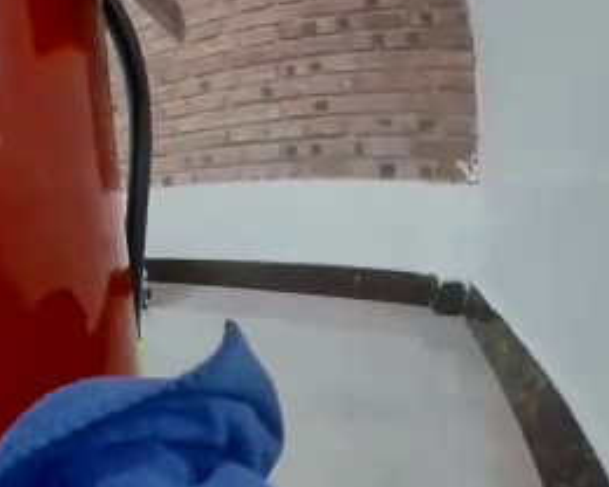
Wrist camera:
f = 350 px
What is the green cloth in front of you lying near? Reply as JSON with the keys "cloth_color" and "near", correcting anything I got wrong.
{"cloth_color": "blue, not green", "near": "a large red cylinder"}
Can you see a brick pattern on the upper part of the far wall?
Yes, the upper part of the far wall has a brick pattern.
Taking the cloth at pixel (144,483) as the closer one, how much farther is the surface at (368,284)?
40.8 inches
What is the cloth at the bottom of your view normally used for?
Wiping and cleaning surfaces
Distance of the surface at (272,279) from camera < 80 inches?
yep
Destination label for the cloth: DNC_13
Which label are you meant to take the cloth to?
DNC_13
